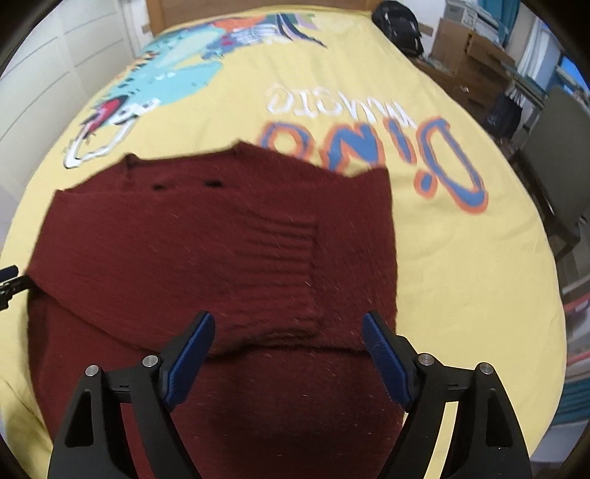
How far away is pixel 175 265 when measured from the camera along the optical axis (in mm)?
194

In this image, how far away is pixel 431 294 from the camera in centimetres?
18.9

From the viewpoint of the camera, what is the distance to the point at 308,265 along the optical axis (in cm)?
18.4

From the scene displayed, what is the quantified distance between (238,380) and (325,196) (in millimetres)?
180

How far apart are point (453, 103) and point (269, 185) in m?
0.61

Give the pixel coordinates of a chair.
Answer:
[556,155]

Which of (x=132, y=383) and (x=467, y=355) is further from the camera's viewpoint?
(x=467, y=355)

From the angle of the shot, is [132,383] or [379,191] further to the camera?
[379,191]

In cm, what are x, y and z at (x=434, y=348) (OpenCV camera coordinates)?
(13.3, 9.0, 16.7)

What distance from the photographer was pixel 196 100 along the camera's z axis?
347mm

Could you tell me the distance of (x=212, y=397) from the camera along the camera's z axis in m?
0.15

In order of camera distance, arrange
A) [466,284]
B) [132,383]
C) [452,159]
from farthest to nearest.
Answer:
1. [452,159]
2. [466,284]
3. [132,383]

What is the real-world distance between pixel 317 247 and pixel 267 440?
6.61 inches

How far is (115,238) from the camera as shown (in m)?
0.21

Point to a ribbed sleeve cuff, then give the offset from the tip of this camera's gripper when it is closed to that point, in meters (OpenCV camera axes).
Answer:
(284, 265), offset (-0.007, -0.025, 0.056)

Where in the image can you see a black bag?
(399,22)

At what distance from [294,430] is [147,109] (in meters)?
0.59

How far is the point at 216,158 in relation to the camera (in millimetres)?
248

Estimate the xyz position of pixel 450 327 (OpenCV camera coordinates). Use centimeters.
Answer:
(15.6, 7.4, 17.4)

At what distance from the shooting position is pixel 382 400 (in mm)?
146

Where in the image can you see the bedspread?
(460, 276)
